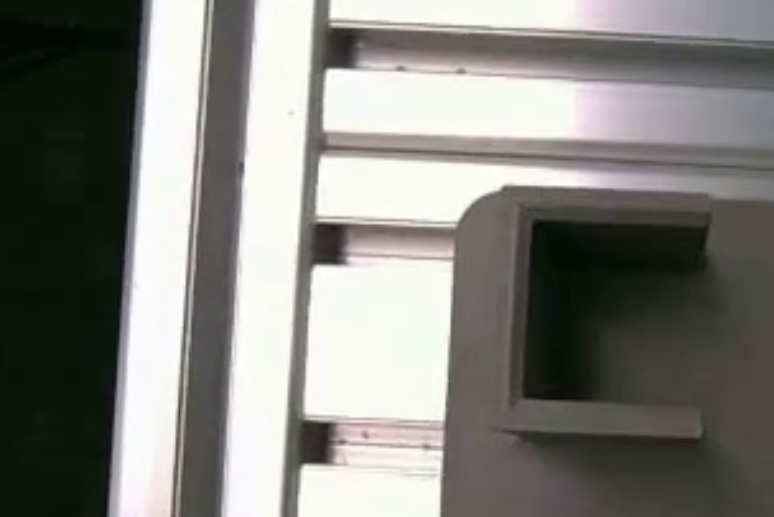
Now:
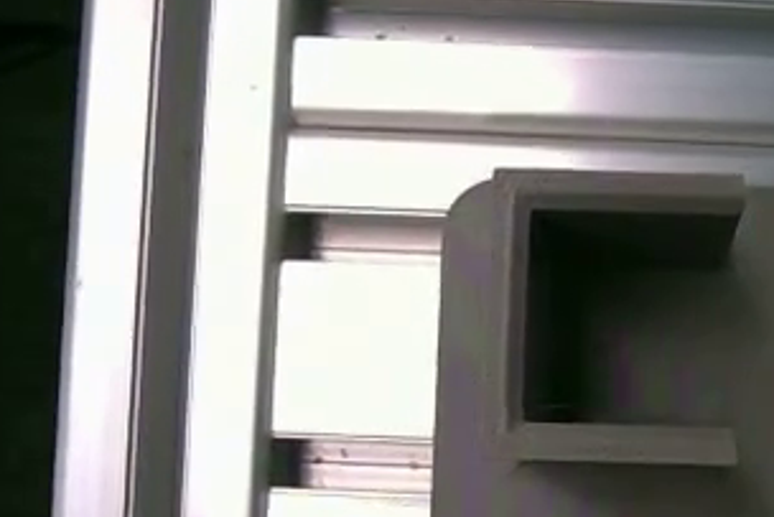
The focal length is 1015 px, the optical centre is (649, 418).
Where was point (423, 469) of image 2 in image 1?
[435, 450]
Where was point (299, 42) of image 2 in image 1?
[329, 73]
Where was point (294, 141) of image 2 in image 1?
[325, 160]
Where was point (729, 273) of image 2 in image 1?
[705, 277]
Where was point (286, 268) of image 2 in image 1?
[317, 272]
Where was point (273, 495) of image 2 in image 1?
[304, 472]
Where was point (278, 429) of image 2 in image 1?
[309, 413]
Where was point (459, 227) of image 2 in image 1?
[469, 237]
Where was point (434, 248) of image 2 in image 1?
[447, 255]
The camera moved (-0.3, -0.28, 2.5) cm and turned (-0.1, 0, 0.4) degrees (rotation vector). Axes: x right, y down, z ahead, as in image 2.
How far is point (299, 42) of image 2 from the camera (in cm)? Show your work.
In image 1: (329, 73)
Lens distortion: small
Without the rotation = (329, 73) rotated by (0.1, 0, -0.4) degrees = (326, 73)
Shift in y = 73 - 42 = 31 px
Pixels from centre = 73 - 418 = -345 px
Depth = (focal length * move down - pixels from centre * move ahead) / shift = (1015 * (-0.28) - (-345) * 2.5) / 31 = (-284.2 - (-862.5)) / 31 = 578.3 / 31 = 18.7 cm
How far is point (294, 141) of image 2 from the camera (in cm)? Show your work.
In image 1: (325, 160)
Lens distortion: small
Without the rotation = (325, 160) rotated by (0.1, 0, -0.4) degrees = (323, 160)
Shift in x = 323 - 294 = 29 px
Pixels from centre = 323 - 649 = -326 px
Depth = (focal length * move right - pixels from centre * move ahead) / shift = (1015 * (-0.3) - (-326) * 2.5) / 29 = (-304.5 - (-815)) / 29 = 510.5 / 29 = 17.6 cm
